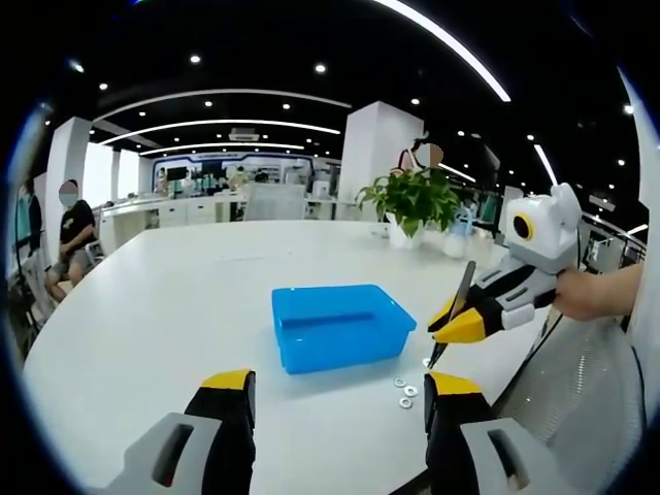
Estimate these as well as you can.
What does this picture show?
It shows a white table with a blue bin and small metal rings, with a yellow-tipped gripper holding a thin dark tool close to them.
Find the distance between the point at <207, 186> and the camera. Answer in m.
4.19 m
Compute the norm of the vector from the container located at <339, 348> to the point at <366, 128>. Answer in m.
3.53 m
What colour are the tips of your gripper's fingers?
They are yellow.
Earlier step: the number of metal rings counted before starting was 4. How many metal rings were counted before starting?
4 metal rings were counted before starting.
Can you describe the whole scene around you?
A blue plastic bin sits on a large white table, with a few small metal rings lying beside it. On the right, an arm with a white, black and yellow gripper device holds a dark, thin tool near the rings. Behind the table are a potted plant, a seated person and a bright open room with a black ceiling.
